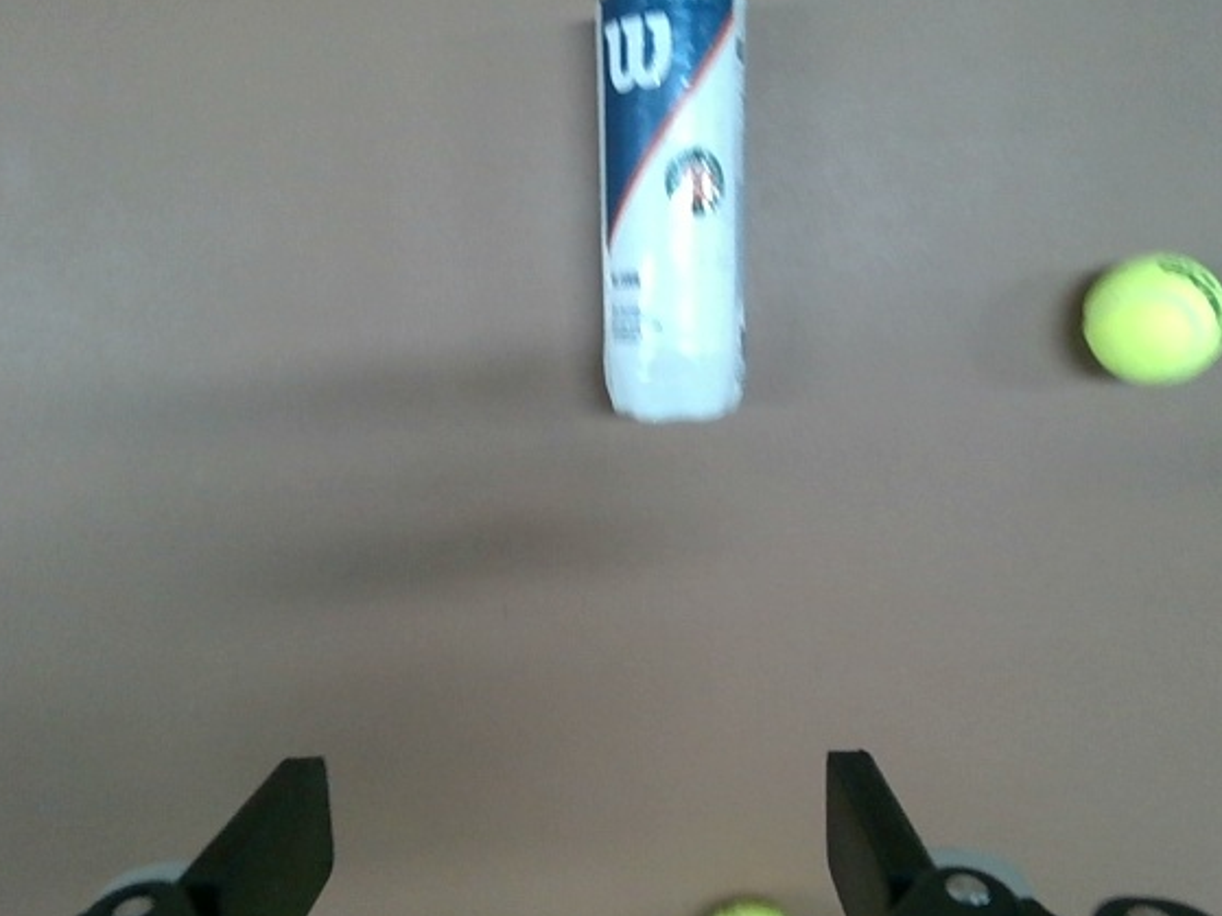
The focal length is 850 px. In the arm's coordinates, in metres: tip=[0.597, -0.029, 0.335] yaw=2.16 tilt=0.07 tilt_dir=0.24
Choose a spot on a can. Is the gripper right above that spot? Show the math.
Can: pixel (674, 191)
Where the gripper would land: (625, 454)
Gap right in the picture: about 0.025 m
Gap up in the picture: about 0.138 m
Picture right, in the arm's axes = (cos(yaw), sin(yaw)) = (cos(2.16), sin(2.16)) = (-0.556, 0.831)
Picture up, in the arm's axes = (-sin(yaw), cos(yaw)) = (-0.831, -0.556)
Move = gap right * picture right + gap up * picture up = 0.025 * (-0.556, 0.831) + 0.138 * (-0.831, -0.556) = (-0.129, -0.056) m
Goal = tip + move = (0.597, -0.029) + (-0.129, -0.056) = (0.468, -0.085) m
Length of the move = sqrt((-0.129)^2 + (-0.056)^2) = 0.141 m
Lined up (within 0.02 m)? 0.141 >= 0.02, so no
